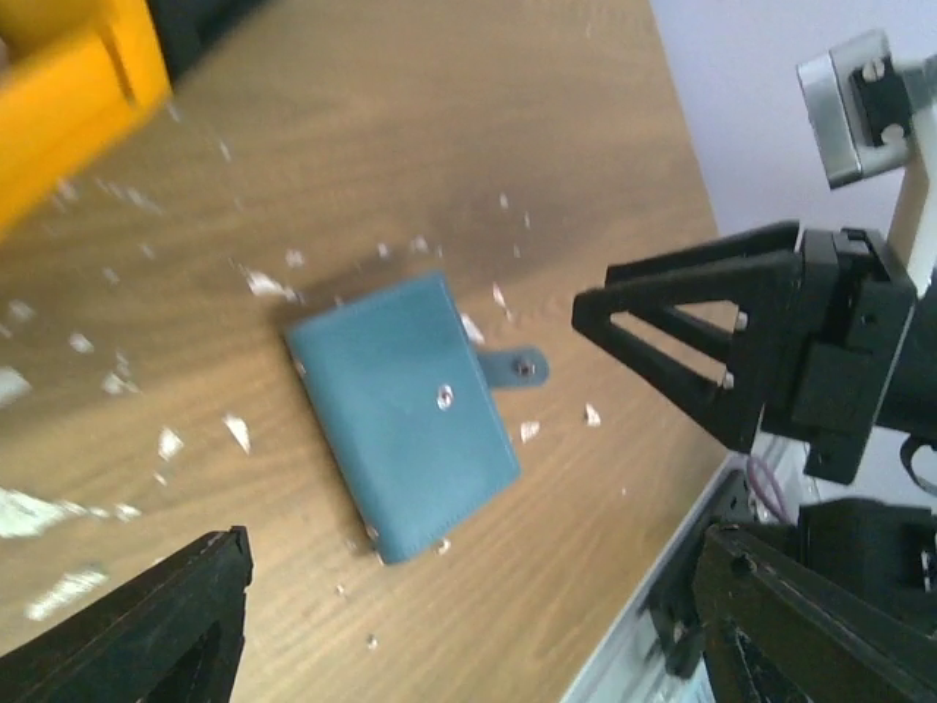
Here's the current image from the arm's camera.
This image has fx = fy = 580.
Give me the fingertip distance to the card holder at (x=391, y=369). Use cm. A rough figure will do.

The card holder at (x=391, y=369) lies roughly 15 centimetres from the fingertips.

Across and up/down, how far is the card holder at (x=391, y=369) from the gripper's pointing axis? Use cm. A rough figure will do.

To line the gripper up with the card holder at (x=391, y=369) in its own frame, it should move 3 centimetres left and 3 centimetres down.

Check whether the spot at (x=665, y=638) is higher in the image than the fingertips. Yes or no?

No.

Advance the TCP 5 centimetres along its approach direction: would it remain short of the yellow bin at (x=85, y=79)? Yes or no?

Yes

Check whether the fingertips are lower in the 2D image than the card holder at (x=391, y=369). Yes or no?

Yes.

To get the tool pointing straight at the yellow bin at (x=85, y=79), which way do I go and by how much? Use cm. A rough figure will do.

Along its own axes, the gripper should go toward the yellow bin at (x=85, y=79) by 11 centimetres left and 7 centimetres up.

